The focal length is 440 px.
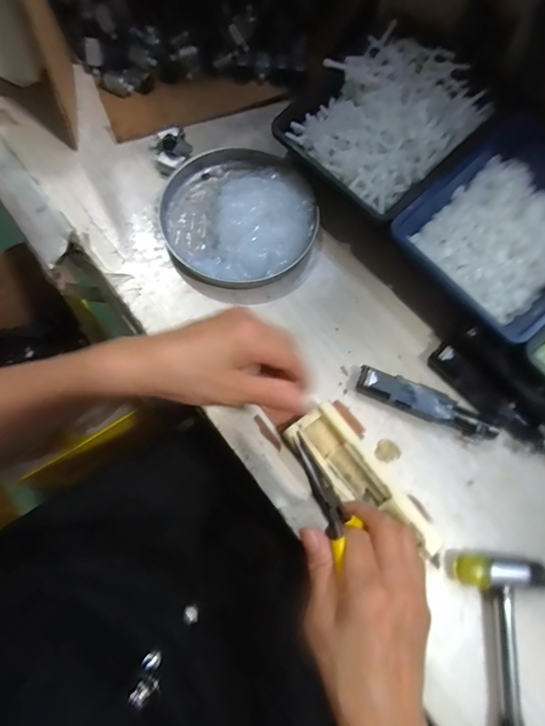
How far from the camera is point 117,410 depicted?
70.7 cm

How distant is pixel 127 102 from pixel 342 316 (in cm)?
32.4

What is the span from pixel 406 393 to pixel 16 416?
11.18 inches

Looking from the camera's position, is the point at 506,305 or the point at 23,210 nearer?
the point at 506,305

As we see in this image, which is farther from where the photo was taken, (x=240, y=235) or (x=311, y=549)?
(x=240, y=235)

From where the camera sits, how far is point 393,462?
36.9 centimetres

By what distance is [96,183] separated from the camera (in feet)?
1.433

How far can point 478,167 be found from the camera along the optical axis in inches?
16.00

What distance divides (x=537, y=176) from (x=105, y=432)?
67.9cm

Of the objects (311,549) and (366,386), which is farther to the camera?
(366,386)

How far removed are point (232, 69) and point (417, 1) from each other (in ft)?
0.631

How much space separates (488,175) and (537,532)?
1.034 feet

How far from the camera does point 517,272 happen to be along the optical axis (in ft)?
1.303

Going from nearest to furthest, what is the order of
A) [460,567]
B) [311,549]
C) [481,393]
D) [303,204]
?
[311,549]
[460,567]
[481,393]
[303,204]

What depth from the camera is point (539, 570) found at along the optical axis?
1.096 ft

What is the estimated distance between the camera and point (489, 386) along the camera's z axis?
1.215ft

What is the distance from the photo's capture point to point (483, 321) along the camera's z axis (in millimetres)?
366

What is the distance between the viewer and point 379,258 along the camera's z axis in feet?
1.388

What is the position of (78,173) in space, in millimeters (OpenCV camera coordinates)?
(-192, -187, 440)

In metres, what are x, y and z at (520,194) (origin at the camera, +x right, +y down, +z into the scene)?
(0.228, -0.155, 0.409)

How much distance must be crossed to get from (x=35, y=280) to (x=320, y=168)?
56.3cm

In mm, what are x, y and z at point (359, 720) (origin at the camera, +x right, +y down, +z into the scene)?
(44, 182, 226)

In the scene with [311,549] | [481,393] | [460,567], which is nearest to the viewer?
[311,549]
